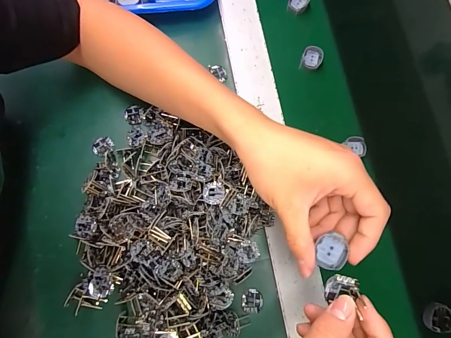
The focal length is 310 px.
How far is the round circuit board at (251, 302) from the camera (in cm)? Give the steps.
Opposite edges: (252, 288), (252, 313)
Real span ≈ 2.7 cm
Span in the image = 313 - 288 = 25 px
Distance = focal length * real span / span in the image = 310 * 2.7 / 25 = 33.5 cm
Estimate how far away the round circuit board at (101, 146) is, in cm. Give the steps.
Opposite edges: (92, 152), (112, 140)
Real span ≈ 2.7 cm
Span in the image = sqrt((112 - 92)^2 + (152 - 140)^2) = 23 px
Distance = focal length * real span / span in the image = 310 * 2.7 / 23 = 36.4 cm
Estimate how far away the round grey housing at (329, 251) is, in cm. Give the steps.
Opposite edges: (331, 231), (331, 270)
Real span ≈ 3.0 cm
Span in the image = 270 - 231 = 39 px
Distance = focal length * real span / span in the image = 310 * 3.0 / 39 = 23.8 cm
